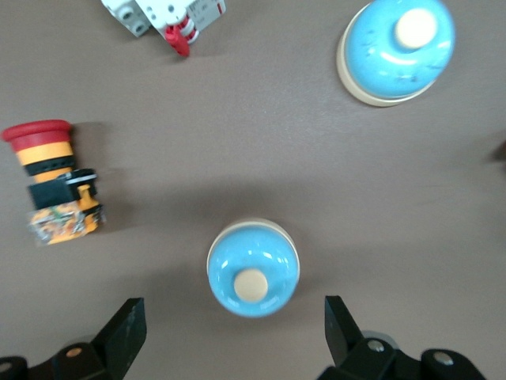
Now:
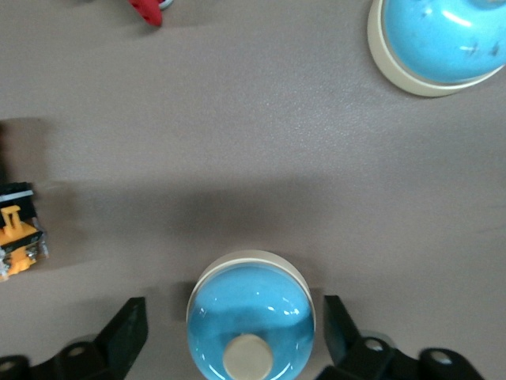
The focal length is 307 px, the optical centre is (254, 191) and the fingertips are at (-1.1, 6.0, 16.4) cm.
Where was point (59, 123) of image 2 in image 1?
[114, 126]
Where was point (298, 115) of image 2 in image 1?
[287, 120]
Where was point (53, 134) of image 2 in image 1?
[110, 134]
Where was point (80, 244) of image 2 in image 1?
[129, 213]
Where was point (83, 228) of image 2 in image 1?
[131, 202]
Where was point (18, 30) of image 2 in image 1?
[87, 60]
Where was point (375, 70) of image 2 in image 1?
[342, 87]
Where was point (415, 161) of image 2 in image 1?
[372, 152]
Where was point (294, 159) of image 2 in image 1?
[284, 151]
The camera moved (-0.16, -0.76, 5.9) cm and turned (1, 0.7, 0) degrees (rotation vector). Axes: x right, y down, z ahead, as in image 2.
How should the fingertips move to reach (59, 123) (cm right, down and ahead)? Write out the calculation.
Same point in image 1: (114, 126)
Lens distortion: small
Without the rotation = (114, 126) rotated by (-1, -0.7, 0) degrees = (110, 131)
Disparity in x = 110 − 59 = 51 px
Pixels from centre = 110 − 254 = -144 px
Depth = (focal length × move right − pixels from centre × move ahead) ÷ disparity = (307 × (-0.16) − (-144) × 5.9) ÷ 51 = (-49.12 − (-849.6)) ÷ 51 = 800.48 ÷ 51 = 15.7 cm
Right of the camera = (x − centre x) × depth ÷ focal length = (59 − 254) × 15.7 ÷ 307 = -10.0 cm
Down from the camera = (y − centre y) × depth ÷ focal length = (123 − 191) × 15.7 ÷ 307 = -3.5 cm
From the fingertips = (right, down, depth) − fingertips = (-10.0, -3.5, 15.7) − (-1.1, 6.0, 16.4) = (-8.9, -9.5, -0.7) cm
Between the fingers? no
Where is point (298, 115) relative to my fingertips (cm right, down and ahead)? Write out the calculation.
Same point in image 1: (287, 120)
Lens distortion: small
Without the rotation = (287, 120) rotated by (-1, -0.7, 0) degrees = (283, 126)
Disparity in x = 283 − 298 = -15 px
Pixels from centre = 283 − 254 = 29 px
Depth = (focal length × move right − pixels from centre × move ahead) ÷ disparity = (307 × (-0.16) − 29 × 5.9) ÷ (-15) = (-49.12 − 171.1) ÷ (-15) = -220.22 ÷ (-15) = 14.7 cm
Right of the camera = (x − centre x) × depth ÷ focal length = (298 − 254) × 14.7 ÷ 307 = 2.1 cm
Down from the camera = (y − centre y) × depth ÷ focal length = (115 − 191) × 14.7 ÷ 307 = -3.6 cm
From the fingertips = (right, down, depth) − fingertips = (2.1, -3.6, 14.7) − (-1.1, 6.0, 16.4) = (3.2, -9.6, -1.7) cm
Between the fingers? no
